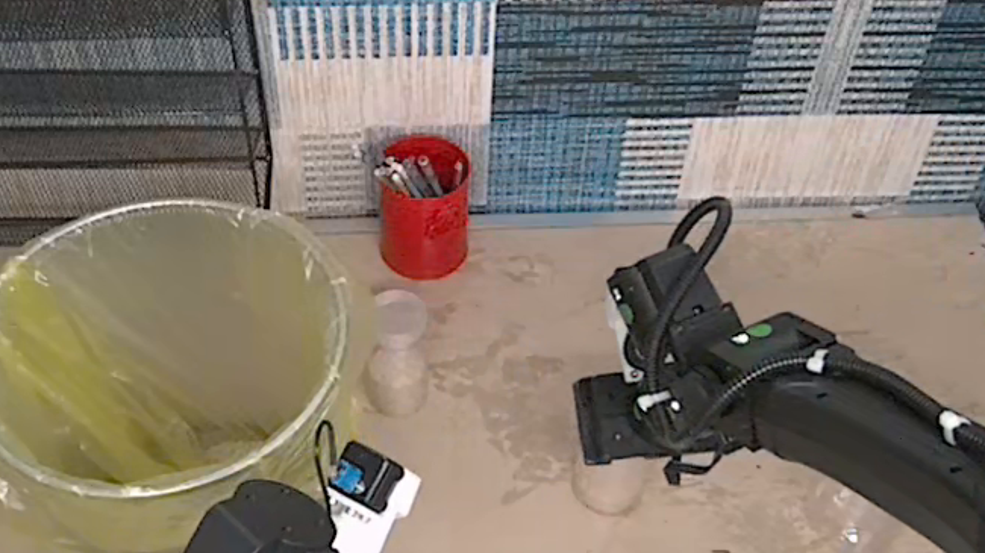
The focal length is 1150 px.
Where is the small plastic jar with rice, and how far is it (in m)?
(394, 378), 1.042 m
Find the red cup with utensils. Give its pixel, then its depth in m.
(423, 181), 1.058 m
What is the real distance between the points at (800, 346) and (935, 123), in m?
0.639
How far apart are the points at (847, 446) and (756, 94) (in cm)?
63.6
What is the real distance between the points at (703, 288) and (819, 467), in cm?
15.5
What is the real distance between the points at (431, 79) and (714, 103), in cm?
29.1
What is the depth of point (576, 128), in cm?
119.2
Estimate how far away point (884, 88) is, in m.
1.160
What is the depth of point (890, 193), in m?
1.261
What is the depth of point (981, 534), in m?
0.534
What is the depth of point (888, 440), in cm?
59.7
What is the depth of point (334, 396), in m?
0.752
